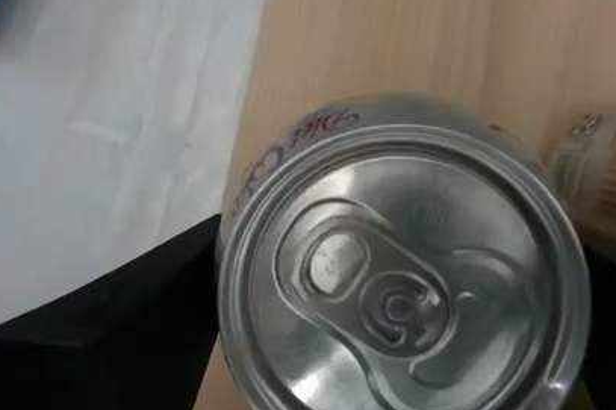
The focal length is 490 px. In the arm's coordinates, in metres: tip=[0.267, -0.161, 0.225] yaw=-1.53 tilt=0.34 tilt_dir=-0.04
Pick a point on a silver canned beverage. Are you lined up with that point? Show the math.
Silver canned beverage: pixel (404, 271)
Where the gripper would land: (379, 233)
Offset right in the picture: about 0.001 m
Offset up in the picture: about -0.001 m
Picture right, in the arm's axes = (cos(yaw), sin(yaw)) = (cos(-1.53), sin(-1.53)) = (0.041, -0.999)
Picture up, in the arm's axes = (-sin(yaw), cos(yaw)) = (0.999, 0.041)
Move = offset right * picture right + offset up * picture up = 0.001 * (0.041, -0.999) + (-0.001) * (0.999, 0.041) = (-0.001, -0.001) m
Target = tip + move = (0.267, -0.161) + (-0.001, -0.001) = (0.266, -0.162) m
Distance to move = sqrt((-0.001)^2 + (-0.001)^2) = 0.001 m
Lined up (within 0.02 m)? 0.001 < 0.02, so yes
